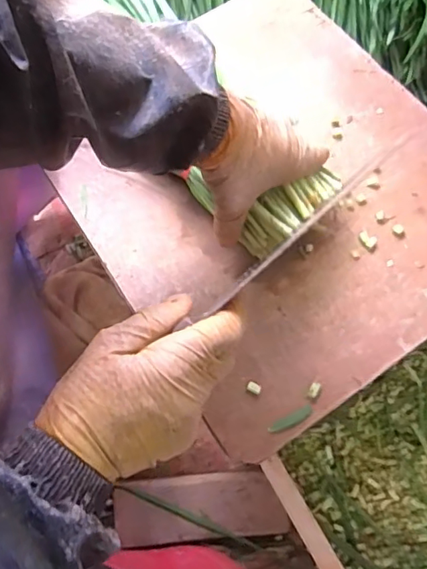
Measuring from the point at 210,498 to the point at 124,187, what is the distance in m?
0.42

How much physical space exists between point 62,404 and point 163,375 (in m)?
0.06

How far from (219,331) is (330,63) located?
399 millimetres

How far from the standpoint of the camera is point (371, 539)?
71.7cm

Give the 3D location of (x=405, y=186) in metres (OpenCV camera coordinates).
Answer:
(0.179, -0.101, 0.546)

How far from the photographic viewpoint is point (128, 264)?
477 mm

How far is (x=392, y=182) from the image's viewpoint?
21.43 inches

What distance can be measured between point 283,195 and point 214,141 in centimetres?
10.9

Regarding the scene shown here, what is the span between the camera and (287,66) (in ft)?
1.85

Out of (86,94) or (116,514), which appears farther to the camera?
(116,514)

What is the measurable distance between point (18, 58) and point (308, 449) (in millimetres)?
647

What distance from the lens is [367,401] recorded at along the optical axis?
2.569 feet

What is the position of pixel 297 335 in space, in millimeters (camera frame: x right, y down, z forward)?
(66, 39, 485)

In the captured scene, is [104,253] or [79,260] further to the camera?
[79,260]

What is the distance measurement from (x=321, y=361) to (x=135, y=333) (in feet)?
0.70

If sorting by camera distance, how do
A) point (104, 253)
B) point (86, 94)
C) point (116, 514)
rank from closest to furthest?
point (86, 94), point (104, 253), point (116, 514)

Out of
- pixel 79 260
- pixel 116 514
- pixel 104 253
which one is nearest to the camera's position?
pixel 104 253

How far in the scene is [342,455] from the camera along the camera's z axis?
75.3 centimetres

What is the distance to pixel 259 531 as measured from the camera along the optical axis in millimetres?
705

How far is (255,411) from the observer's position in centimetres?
45.8

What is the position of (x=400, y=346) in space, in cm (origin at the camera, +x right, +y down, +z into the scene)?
(15.1, 4.7, 49.4)

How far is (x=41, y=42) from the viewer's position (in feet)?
0.79
